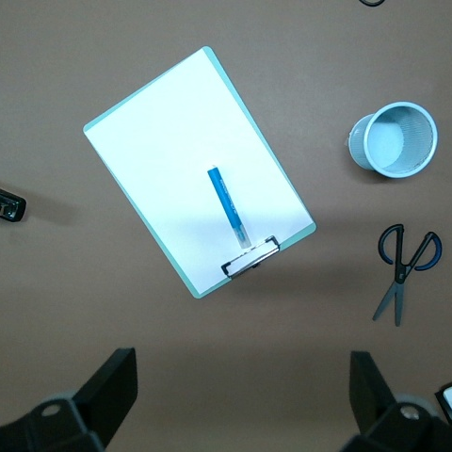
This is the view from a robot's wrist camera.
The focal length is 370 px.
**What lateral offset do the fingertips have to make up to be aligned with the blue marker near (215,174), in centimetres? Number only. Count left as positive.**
7

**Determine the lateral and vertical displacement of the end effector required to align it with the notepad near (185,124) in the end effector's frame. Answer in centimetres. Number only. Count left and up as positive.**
(11, 17)

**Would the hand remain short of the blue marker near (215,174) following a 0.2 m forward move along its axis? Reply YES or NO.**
YES

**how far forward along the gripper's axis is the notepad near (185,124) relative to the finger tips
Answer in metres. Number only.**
0.39

